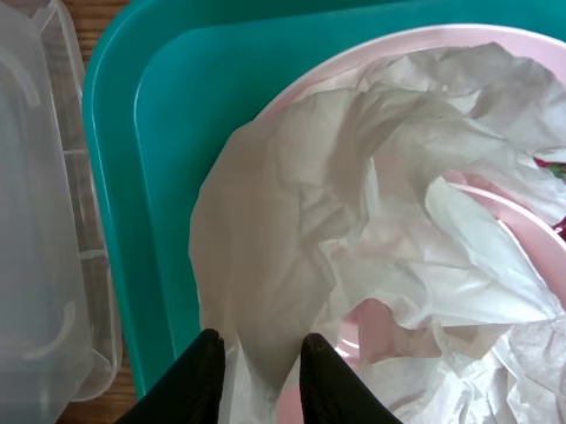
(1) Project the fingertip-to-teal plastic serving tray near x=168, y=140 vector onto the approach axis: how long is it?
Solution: 9.2 cm.
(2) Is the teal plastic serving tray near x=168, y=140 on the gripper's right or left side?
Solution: Left.
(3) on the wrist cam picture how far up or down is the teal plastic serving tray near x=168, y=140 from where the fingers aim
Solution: Up 2.7 cm.
